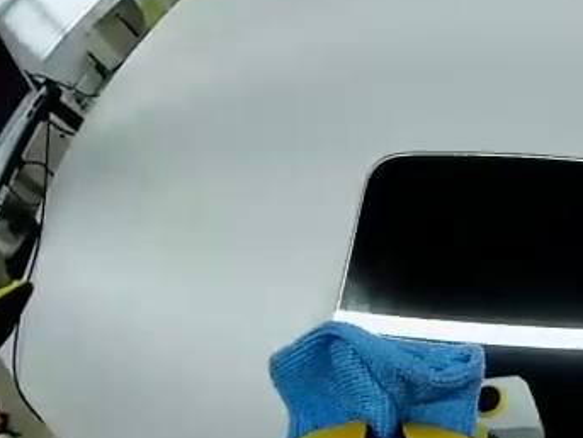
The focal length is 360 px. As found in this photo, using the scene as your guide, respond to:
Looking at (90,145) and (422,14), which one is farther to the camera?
(90,145)

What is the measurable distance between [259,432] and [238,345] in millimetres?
46

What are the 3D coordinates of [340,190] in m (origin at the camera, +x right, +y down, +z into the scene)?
(0.026, -0.015, 0.190)

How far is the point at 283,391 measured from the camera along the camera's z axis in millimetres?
121

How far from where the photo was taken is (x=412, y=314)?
13.7cm

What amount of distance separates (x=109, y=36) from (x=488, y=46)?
15.964 ft

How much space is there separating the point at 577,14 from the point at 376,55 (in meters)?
0.166

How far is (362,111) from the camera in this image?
0.213m

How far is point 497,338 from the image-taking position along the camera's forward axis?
114mm

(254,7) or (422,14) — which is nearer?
(422,14)

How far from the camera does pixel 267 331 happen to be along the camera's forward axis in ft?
0.562

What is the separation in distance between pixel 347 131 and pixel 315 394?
0.498 ft

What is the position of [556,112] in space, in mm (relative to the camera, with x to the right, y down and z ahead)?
(138, -64, 149)

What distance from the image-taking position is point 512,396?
99 mm

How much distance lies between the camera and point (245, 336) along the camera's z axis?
0.580 feet

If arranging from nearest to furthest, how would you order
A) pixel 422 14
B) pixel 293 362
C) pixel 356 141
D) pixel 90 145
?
pixel 293 362 → pixel 356 141 → pixel 422 14 → pixel 90 145

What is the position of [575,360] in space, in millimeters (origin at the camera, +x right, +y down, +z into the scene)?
(104, 51, 93)

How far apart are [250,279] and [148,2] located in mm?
4021

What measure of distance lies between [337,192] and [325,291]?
5.5cm

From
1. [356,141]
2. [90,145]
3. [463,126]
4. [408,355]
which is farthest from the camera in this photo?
[90,145]

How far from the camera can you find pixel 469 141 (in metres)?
0.166

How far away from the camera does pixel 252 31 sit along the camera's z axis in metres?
0.363

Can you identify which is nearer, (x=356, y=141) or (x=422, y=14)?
(x=356, y=141)
